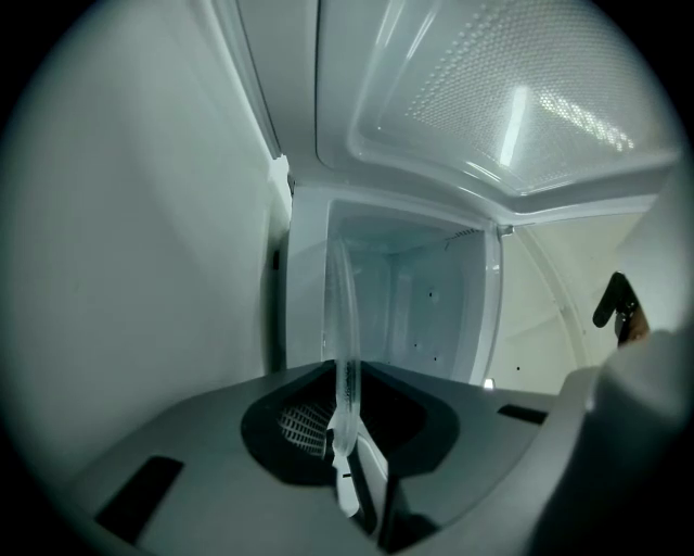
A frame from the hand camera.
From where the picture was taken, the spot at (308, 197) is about 0.110m away.
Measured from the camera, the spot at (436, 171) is 0.084m away.
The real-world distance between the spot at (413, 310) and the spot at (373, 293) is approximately 0.102m.
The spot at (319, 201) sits 0.112m from the camera.
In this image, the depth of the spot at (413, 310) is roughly 0.325m.
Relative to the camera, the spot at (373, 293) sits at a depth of 0.387m.
